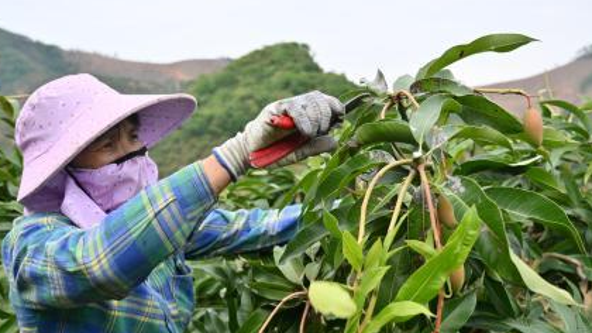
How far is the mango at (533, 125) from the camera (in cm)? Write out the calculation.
Edge pixels: (531, 104), (536, 146)
Actual size ≈ 5.3 cm
Size in the image = √((536 - 531)² + (146 - 104)²) = 42 px
Focal length ≈ 660 px
Depth = focal length · actual size / size in the image = 660 · 5.3 / 42 = 83.3 cm
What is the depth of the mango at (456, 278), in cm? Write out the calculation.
Edge pixels: (459, 265), (458, 292)
Actual size ≈ 2.8 cm
Size in the image = √((459 - 458)² + (292 - 265)²) = 27 px
Depth = focal length · actual size / size in the image = 660 · 2.8 / 27 = 68.4 cm
